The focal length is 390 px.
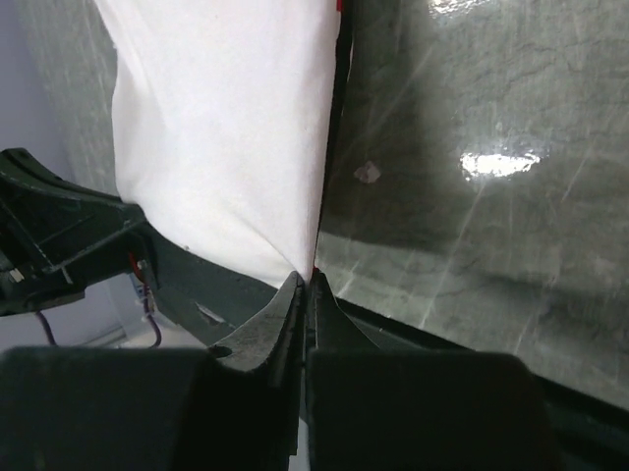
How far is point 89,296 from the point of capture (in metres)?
0.74

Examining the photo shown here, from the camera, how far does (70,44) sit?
1.387 ft

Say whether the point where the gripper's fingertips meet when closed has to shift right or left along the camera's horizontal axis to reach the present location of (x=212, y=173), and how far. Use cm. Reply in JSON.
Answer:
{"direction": "left", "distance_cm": 5.7}

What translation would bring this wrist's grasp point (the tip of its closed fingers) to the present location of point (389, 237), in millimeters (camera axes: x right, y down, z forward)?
(36, -16, 25)

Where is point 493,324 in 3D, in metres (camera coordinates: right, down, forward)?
(0.067, 0.035, 0.149)

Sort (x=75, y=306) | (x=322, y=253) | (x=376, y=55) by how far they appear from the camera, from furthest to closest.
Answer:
(x=75, y=306), (x=322, y=253), (x=376, y=55)

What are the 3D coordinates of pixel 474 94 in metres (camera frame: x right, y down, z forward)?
(0.050, -0.045, 0.125)

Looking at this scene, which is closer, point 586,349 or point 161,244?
point 586,349

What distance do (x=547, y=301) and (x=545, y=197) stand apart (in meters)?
0.04

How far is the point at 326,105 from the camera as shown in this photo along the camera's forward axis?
14.6 cm

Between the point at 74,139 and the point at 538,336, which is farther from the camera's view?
the point at 74,139

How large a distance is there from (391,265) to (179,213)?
0.493 ft

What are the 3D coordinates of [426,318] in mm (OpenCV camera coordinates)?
(47, 39, 174)

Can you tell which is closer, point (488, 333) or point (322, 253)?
point (488, 333)

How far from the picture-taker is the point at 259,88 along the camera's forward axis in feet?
0.57

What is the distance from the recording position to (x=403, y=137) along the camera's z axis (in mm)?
151

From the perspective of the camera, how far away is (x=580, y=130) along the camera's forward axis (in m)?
0.11

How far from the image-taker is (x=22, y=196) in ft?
0.96

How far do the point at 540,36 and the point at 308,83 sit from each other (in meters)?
0.08

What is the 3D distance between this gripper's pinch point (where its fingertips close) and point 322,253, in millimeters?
66

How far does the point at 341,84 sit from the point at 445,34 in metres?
0.05

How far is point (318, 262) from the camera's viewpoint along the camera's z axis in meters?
0.22

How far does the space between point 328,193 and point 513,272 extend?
0.09 m

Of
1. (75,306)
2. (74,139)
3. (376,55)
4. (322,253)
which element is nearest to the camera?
(376,55)

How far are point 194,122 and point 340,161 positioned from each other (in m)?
0.10

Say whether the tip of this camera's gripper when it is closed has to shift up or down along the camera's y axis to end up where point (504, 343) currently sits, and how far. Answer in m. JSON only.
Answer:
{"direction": "down", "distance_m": 0.025}

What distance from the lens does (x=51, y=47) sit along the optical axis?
48.4cm
